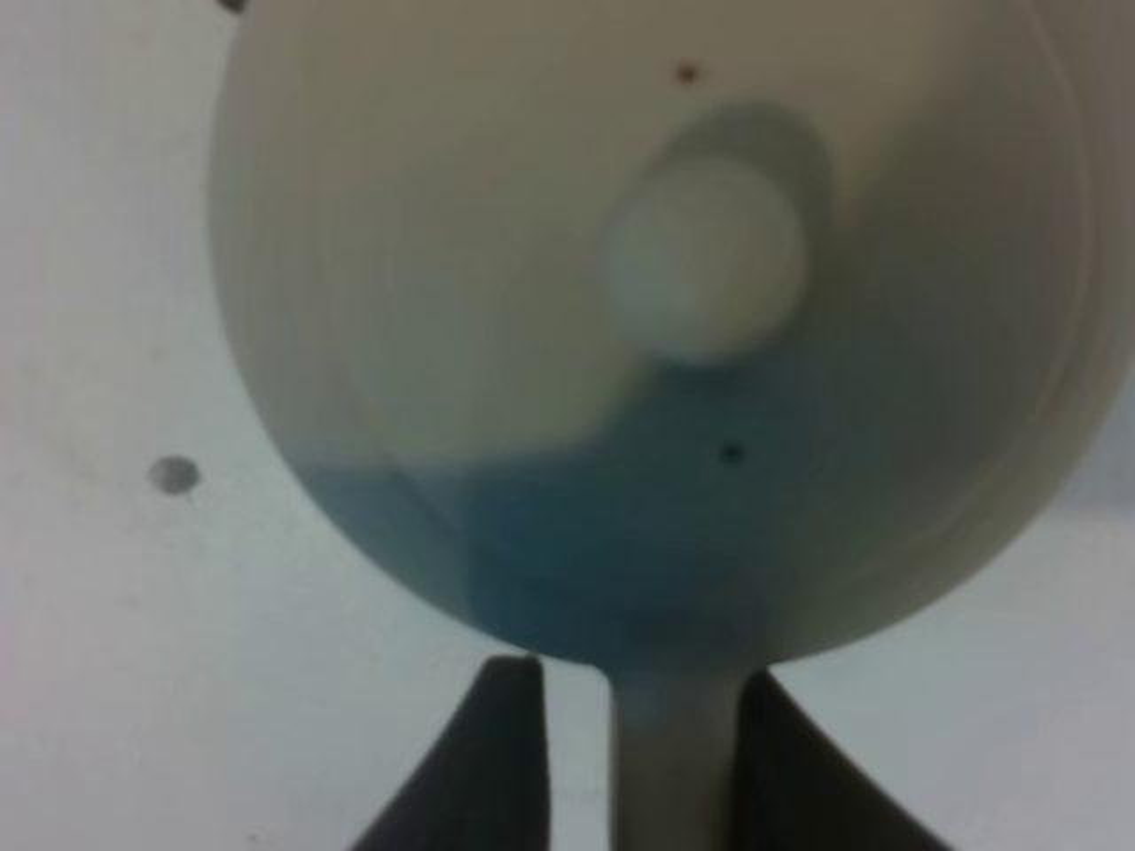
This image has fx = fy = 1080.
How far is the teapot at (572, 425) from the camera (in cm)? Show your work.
Real span ≈ 12.0 cm
Endpoints: (265, 425), (1098, 425)
Apparent span = 1098 − 265 = 833 px
Depth = focal length × real span ÷ apparent span = 1080 × 12.0 ÷ 833 = 15.6 cm
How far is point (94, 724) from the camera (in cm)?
18.0
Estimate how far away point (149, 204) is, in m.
0.151
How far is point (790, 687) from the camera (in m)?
0.171
